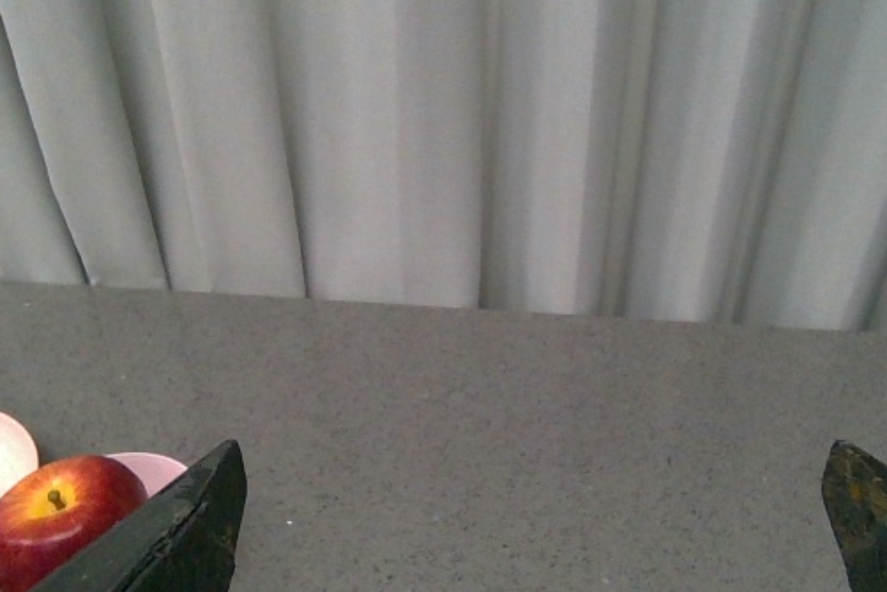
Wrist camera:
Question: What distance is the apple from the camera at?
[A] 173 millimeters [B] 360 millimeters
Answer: [B] 360 millimeters

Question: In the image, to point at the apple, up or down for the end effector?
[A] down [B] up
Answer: [A] down

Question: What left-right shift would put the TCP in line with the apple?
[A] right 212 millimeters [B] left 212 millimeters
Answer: [B] left 212 millimeters

